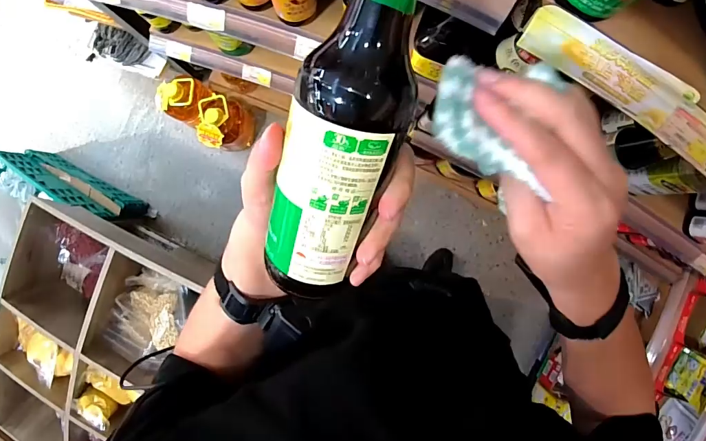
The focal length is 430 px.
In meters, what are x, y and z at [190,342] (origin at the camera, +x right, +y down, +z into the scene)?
(-0.165, 0.123, 0.394)

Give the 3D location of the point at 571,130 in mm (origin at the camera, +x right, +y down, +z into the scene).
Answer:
(116, -48, 201)

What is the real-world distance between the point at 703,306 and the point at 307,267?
128.5cm

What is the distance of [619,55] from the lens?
27.5 centimetres

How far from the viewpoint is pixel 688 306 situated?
927 millimetres

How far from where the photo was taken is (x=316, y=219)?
23.6 centimetres

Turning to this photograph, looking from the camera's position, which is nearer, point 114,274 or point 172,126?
point 114,274

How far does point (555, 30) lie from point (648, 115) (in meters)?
0.120

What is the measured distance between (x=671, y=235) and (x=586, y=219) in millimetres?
631

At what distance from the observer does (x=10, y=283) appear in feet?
2.668

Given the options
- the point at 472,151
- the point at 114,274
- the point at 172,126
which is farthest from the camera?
the point at 172,126

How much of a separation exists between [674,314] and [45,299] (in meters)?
1.811

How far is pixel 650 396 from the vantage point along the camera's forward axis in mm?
322

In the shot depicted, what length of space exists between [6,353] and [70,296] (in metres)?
0.280

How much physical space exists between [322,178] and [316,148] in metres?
0.017

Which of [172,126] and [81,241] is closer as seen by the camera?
[81,241]

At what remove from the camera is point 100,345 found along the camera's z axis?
89.5 centimetres

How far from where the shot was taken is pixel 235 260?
361mm

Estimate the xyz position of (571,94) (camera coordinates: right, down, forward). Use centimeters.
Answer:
(12.2, -7.1, 20.7)

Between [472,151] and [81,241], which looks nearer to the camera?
[472,151]

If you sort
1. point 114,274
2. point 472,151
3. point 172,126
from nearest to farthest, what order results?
point 472,151, point 114,274, point 172,126

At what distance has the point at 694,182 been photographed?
42.7 cm

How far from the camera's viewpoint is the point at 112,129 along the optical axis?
61.19 inches
